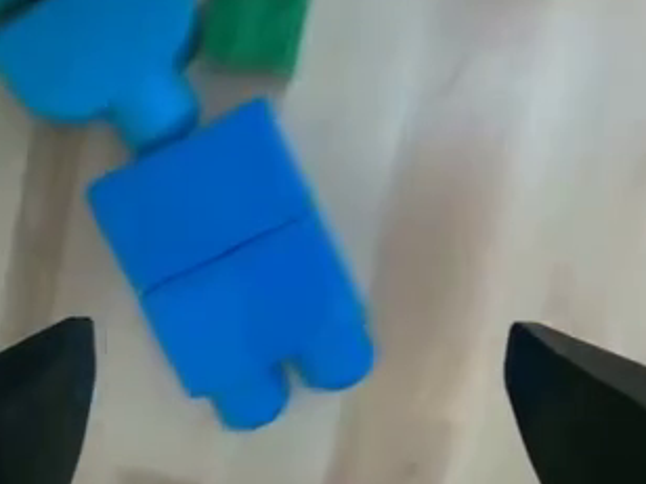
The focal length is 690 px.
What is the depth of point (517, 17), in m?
0.239
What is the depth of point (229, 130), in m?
0.214
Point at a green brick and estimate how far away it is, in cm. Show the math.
Pixel: (254, 11)
Edge pixels: (204, 11), (300, 29)
Size in the image = sqrt((300 - 204)^2 + (29 - 11)^2) = 98 px
Real size ≈ 3.3 cm
Depth = focal length * real size / size in the image = 690 * 3.3 / 98 = 23.2 cm
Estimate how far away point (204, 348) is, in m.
0.219
